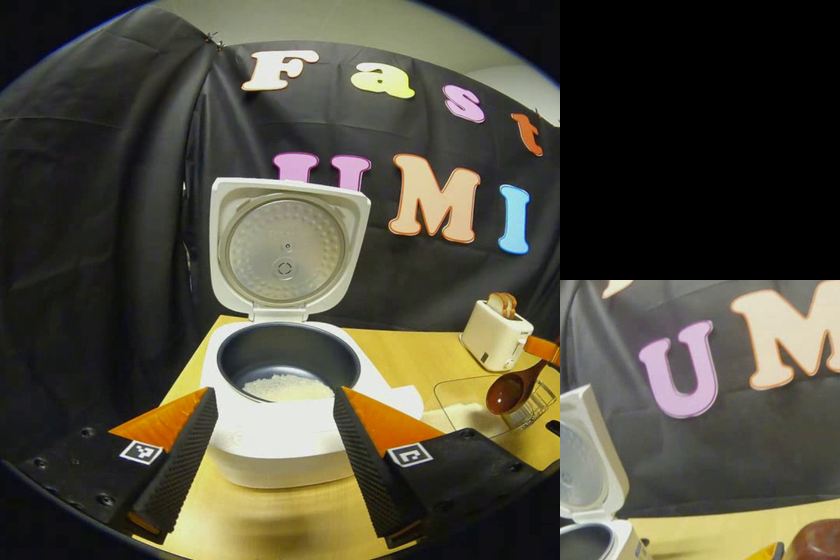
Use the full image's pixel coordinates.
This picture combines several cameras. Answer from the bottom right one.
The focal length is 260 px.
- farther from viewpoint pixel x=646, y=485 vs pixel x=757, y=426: pixel x=646, y=485
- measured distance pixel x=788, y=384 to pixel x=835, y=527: 628 mm
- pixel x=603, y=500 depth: 402 mm
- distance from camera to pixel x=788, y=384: 632 mm
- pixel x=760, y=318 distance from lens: 628 mm
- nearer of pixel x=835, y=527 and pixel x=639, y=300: pixel x=835, y=527
